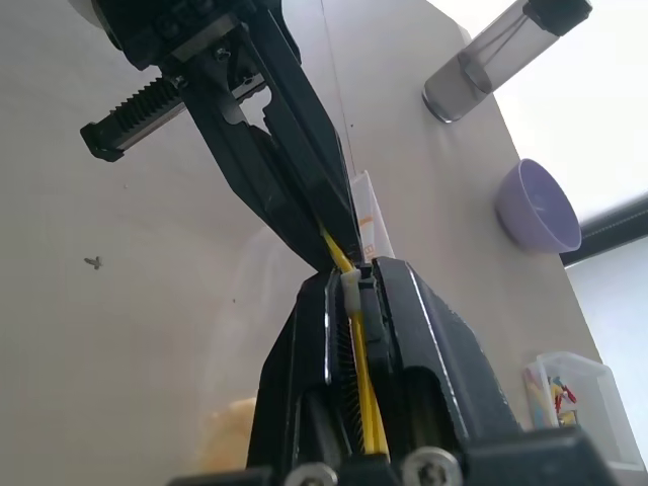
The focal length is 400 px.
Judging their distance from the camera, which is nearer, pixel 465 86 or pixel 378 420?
pixel 378 420

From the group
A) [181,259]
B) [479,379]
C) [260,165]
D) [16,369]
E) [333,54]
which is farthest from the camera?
[333,54]

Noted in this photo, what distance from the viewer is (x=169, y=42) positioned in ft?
0.36

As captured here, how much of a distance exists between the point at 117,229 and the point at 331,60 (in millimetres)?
297

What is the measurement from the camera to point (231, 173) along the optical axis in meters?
0.12

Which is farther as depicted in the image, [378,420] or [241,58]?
[241,58]

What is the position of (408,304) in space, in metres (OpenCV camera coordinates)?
(0.016, 0.011, 0.073)

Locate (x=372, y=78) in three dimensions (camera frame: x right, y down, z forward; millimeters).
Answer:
(59, -189, 457)

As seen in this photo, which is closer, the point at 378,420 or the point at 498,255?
the point at 378,420

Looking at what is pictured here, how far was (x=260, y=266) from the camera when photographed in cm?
26.1

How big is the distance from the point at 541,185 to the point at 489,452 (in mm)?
588

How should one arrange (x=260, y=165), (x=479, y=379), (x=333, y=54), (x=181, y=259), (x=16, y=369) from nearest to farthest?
(x=479, y=379)
(x=260, y=165)
(x=16, y=369)
(x=181, y=259)
(x=333, y=54)

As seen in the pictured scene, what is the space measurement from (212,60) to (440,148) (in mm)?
451

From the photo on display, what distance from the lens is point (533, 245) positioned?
0.50 m

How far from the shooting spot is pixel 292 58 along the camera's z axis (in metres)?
0.11

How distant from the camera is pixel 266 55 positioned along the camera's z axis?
113 millimetres

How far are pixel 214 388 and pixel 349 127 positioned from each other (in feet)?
0.90

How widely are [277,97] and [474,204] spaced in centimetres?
46.8

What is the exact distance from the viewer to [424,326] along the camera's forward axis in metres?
0.07

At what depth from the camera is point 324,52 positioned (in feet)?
1.34

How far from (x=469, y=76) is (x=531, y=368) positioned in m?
0.35

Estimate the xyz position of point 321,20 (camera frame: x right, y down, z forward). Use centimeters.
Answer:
(0.1, -23.8, 42.5)

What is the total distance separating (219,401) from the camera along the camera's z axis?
8.34 inches
